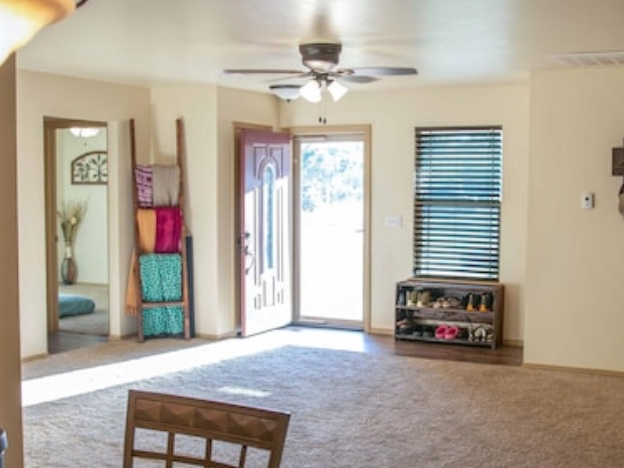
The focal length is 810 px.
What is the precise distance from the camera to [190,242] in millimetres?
7679

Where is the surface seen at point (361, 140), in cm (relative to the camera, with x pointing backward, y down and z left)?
(-814, -94, -51)

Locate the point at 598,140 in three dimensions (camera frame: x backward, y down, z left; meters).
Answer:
(-6.29, -0.73, -2.25)

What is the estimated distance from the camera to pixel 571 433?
481 centimetres

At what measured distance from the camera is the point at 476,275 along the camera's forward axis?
765 centimetres

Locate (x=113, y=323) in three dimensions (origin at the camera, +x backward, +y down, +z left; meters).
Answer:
(-7.63, 0.85, 1.86)

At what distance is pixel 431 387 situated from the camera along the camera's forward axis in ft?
19.4

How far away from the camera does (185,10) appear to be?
14.0ft

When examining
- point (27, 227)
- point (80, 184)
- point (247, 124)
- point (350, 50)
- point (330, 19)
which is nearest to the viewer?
point (330, 19)

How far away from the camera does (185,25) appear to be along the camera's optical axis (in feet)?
15.3

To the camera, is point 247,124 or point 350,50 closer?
point 350,50

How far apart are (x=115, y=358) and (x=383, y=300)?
8.96ft

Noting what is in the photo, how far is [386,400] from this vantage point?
5.52 m

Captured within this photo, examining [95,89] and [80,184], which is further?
[80,184]

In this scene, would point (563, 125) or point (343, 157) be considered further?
point (343, 157)

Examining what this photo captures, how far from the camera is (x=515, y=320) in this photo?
745 cm

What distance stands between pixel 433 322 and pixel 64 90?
3.90 meters

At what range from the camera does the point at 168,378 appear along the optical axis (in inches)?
237

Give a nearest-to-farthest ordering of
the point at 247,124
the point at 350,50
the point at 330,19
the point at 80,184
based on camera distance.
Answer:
the point at 330,19 < the point at 350,50 < the point at 247,124 < the point at 80,184

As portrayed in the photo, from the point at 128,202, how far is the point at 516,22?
425 cm

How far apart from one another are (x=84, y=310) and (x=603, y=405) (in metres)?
5.72

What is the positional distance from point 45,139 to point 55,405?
302 centimetres

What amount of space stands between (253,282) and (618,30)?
4269 mm
